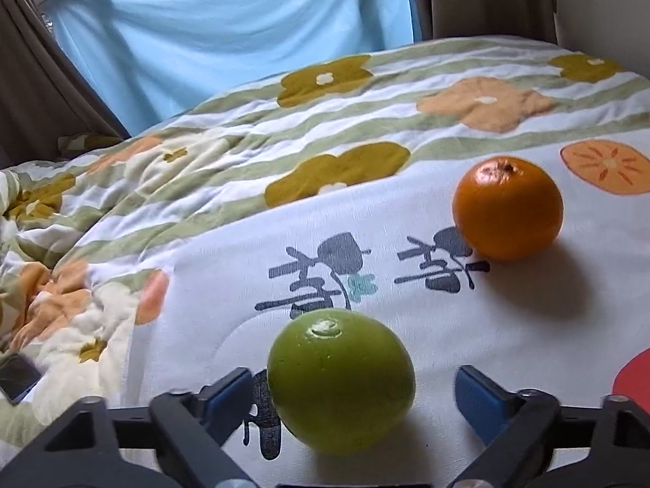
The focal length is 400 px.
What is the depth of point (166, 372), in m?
0.201
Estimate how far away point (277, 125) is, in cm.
89.1
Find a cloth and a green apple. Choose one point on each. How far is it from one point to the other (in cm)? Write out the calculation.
Cloth: at (523, 340), depth ≈ 17.6 cm
Green apple: at (340, 387), depth ≈ 12.5 cm
Offset in the image plane ≈ 8.4 cm
Depth offset = 17.6 − 12.5 = 5.1 cm
Straight-line distance = √(offset in the image plane² + depth offset²) = √(8.4² + 5.1²) = 9.8 cm
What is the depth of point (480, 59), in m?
0.918
